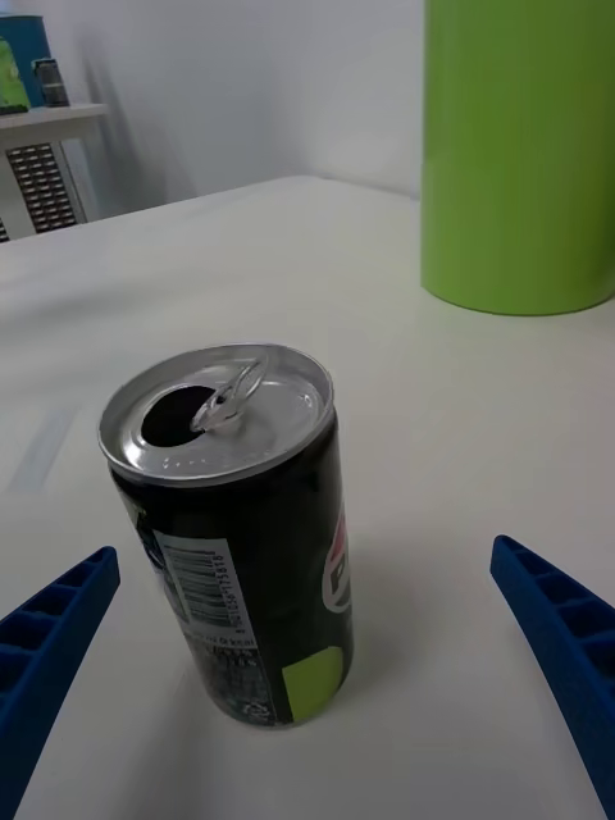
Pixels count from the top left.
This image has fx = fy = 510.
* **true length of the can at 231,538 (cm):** 11.1
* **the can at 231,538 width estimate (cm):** 4.9
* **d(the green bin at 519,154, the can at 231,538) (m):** 0.306
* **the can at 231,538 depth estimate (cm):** 10.1
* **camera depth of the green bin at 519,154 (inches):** 11.8
